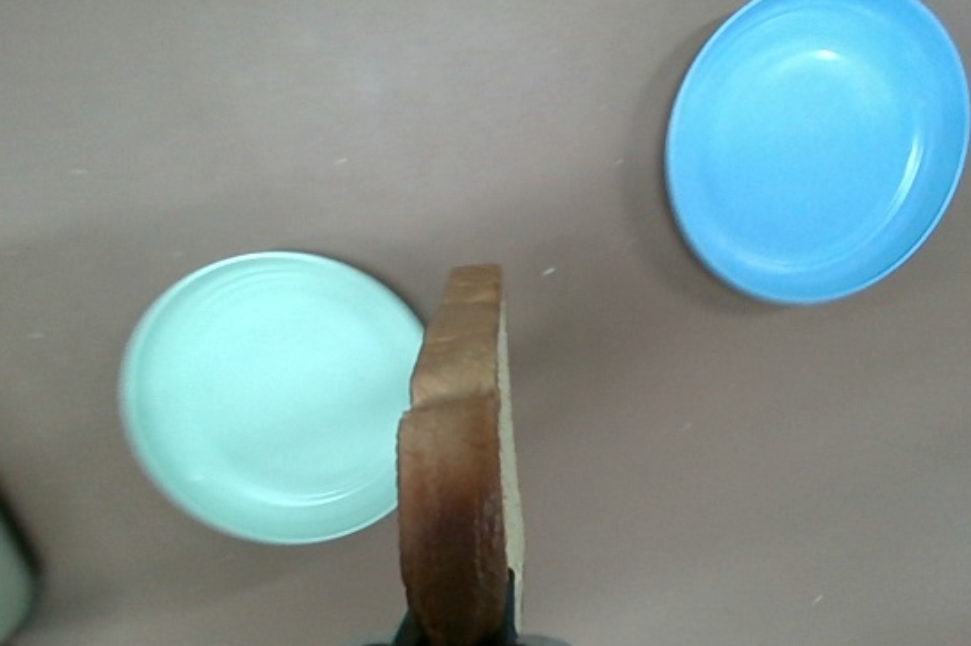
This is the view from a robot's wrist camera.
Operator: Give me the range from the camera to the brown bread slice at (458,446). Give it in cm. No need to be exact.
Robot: 12
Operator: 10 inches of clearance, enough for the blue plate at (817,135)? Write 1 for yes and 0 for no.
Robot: 1
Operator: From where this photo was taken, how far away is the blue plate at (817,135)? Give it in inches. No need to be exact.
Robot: 17
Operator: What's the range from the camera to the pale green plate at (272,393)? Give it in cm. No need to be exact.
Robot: 45
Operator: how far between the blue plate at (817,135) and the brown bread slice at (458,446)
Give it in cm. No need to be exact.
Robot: 41
